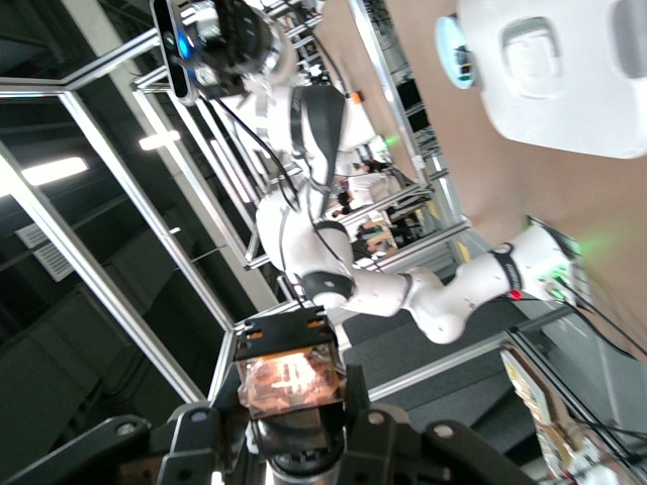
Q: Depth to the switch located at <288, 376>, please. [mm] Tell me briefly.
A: Somewhere near 129 mm.
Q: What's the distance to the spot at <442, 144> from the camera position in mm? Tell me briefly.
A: 1549 mm or so.
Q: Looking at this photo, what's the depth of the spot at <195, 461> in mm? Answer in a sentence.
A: It's roughly 91 mm from the lens.
